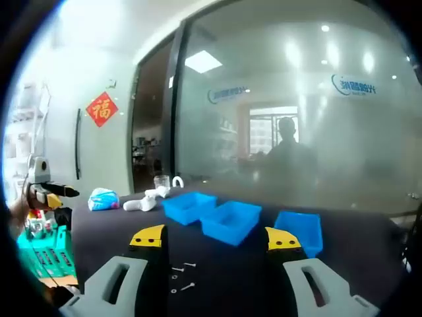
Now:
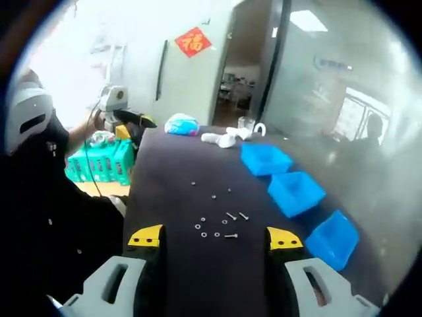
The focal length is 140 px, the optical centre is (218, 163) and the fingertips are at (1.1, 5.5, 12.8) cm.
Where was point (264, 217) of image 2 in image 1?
[213, 256]
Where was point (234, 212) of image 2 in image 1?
[178, 264]
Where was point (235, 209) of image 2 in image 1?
[178, 262]
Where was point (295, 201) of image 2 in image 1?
[234, 229]
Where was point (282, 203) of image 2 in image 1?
[223, 237]
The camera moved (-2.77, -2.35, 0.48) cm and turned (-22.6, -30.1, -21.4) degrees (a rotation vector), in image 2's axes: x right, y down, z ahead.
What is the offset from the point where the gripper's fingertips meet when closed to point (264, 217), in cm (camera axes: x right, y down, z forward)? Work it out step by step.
Match in image 1: (213, 256)
Lens distortion: too large to triangulate
Depth by eye ≈ 29.5 cm
Right of the camera ≈ 10.8 cm
Down from the camera ≈ 12.6 cm
Offset = (right, down, depth) − fingertips = (10.8, 12.6, 29.5) − (1.1, 5.5, 12.8) = (9.7, 7.1, 16.7) cm
Is that point where the fingertips would close? no
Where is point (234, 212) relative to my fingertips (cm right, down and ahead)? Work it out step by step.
Match in image 1: (178, 264)
Lens distortion: too large to triangulate
Depth by eye ≈ 29.4 cm
Right of the camera ≈ 3.5 cm
Down from the camera ≈ 10.8 cm
Offset = (right, down, depth) − fingertips = (3.5, 10.8, 29.4) − (1.1, 5.5, 12.8) = (2.4, 5.3, 16.6) cm
Is that point where the fingertips would close? no
